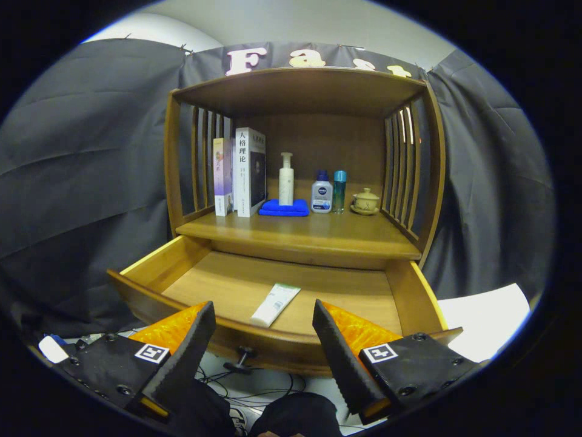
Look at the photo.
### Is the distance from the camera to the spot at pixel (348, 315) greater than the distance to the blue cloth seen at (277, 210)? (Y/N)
N

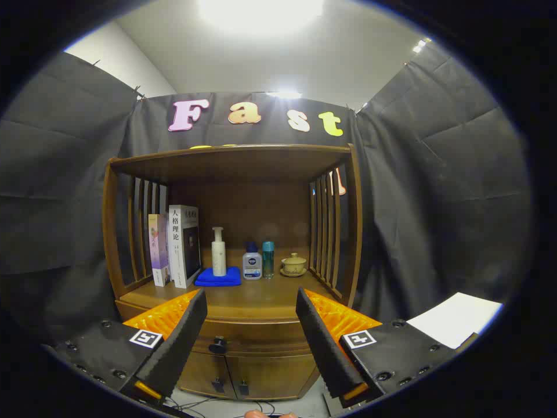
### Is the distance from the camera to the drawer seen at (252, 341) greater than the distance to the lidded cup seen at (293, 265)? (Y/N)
N

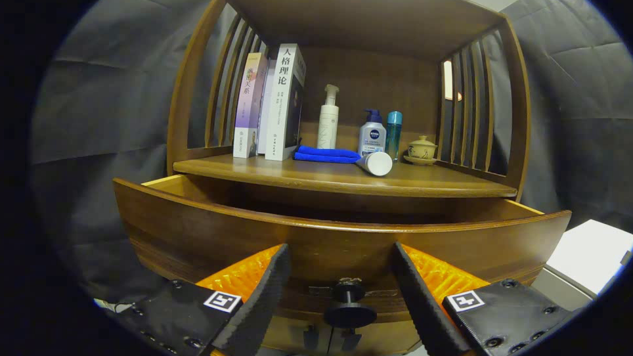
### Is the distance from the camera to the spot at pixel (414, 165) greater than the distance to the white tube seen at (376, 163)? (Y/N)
Y

